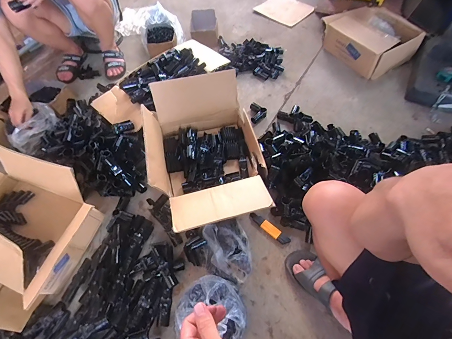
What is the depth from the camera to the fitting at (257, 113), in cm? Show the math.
Edges: (254, 102), (254, 124)
Real size across the line of sight ≈ 9.3 cm
Size in the image = 124 − 102 = 22 px
Focal length ≈ 260 px
Depth = focal length × real size ÷ size in the image = 260 × 9.3 ÷ 22 = 109.9 cm
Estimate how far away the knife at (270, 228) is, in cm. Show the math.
Edges: (251, 213), (287, 243)
Real size across the line of sight ≈ 15.8 cm
Size in the image = √((287 − 251)² + (243 − 213)²) = 47 px
Depth = focal length × real size ÷ size in the image = 260 × 15.8 ÷ 47 = 87.4 cm
